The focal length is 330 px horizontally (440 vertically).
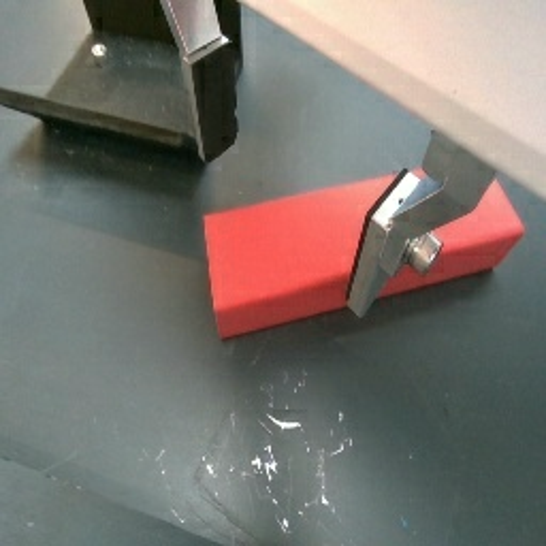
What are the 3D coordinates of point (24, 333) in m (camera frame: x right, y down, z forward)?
(-0.120, 0.023, 0.163)

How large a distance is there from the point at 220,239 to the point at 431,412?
11.3 cm

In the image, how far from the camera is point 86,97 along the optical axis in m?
0.223

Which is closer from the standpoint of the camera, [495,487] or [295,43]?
[495,487]

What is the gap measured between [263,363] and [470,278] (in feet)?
0.383

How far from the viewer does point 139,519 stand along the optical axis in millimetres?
121

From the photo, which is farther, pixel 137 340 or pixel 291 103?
pixel 291 103

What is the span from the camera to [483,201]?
165mm

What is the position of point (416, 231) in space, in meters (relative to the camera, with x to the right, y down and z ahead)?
(0.048, -0.010, 0.106)

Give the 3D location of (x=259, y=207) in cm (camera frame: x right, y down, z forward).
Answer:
(-0.4, -2.4, 16.2)

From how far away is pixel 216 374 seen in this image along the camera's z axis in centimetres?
15.6

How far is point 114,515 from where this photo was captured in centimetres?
12.1

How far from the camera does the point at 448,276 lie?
17.0 centimetres

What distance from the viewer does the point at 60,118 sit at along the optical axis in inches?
6.94

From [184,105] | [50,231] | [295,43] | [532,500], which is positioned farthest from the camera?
[295,43]

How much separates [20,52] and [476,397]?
1.144 feet

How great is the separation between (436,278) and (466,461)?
0.214ft

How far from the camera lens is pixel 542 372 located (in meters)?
0.157

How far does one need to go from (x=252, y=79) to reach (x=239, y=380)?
168 mm

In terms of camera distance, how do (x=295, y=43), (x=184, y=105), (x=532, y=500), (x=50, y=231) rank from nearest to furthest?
(x=532, y=500)
(x=50, y=231)
(x=184, y=105)
(x=295, y=43)

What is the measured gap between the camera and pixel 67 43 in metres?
0.259

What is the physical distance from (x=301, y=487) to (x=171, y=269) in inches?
4.06
